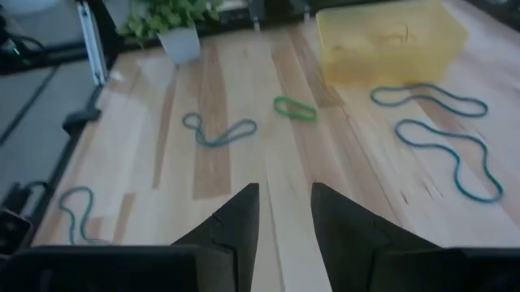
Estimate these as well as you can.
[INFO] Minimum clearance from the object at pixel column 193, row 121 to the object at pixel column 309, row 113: 3.9 cm
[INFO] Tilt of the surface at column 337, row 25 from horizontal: 83 degrees
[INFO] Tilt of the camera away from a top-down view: 41 degrees
